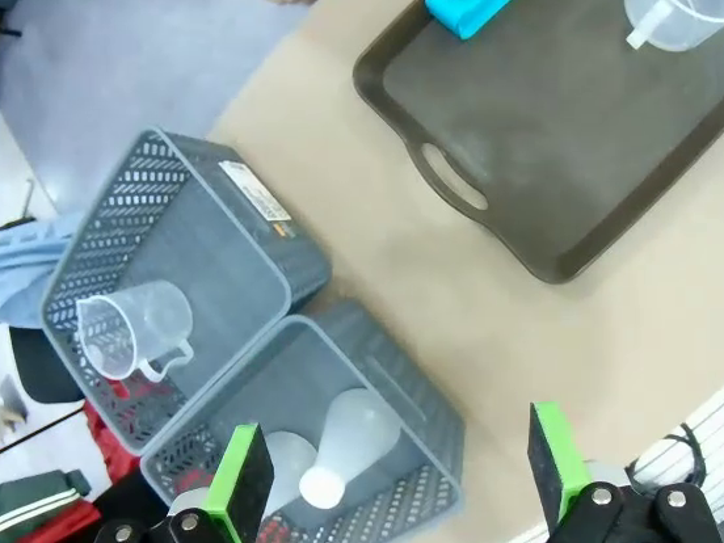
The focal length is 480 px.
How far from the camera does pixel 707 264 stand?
38.5cm

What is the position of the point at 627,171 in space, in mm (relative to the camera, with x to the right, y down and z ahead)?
(248, -96, 393)

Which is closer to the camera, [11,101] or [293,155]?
[293,155]

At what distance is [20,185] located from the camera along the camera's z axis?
1942 millimetres

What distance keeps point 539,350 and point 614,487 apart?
15.22 inches

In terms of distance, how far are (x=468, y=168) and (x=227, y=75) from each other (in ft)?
4.37

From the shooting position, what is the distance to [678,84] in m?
0.36

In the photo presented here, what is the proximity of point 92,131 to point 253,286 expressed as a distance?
1.69 metres

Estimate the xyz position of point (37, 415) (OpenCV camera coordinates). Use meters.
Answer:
(-1.845, 0.796, 2.179)

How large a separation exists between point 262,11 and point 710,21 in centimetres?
148.6

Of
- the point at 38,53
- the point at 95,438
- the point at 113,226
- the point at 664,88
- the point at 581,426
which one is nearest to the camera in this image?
the point at 664,88

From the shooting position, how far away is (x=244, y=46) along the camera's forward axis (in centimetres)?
146.8

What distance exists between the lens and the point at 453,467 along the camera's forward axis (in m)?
0.40

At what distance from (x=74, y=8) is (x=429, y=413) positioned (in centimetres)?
232.2

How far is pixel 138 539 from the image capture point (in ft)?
0.28

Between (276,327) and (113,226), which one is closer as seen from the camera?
(276,327)

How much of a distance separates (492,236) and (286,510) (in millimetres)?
439

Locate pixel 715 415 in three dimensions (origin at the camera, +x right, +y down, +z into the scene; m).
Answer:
(0.497, 0.194, 0.516)

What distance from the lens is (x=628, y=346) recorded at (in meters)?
0.42

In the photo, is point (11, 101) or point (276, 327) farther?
point (11, 101)

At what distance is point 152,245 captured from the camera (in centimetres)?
56.2

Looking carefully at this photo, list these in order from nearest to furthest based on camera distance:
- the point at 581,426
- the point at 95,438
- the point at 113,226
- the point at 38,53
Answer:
the point at 581,426 → the point at 113,226 → the point at 95,438 → the point at 38,53

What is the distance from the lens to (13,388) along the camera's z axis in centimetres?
224.6
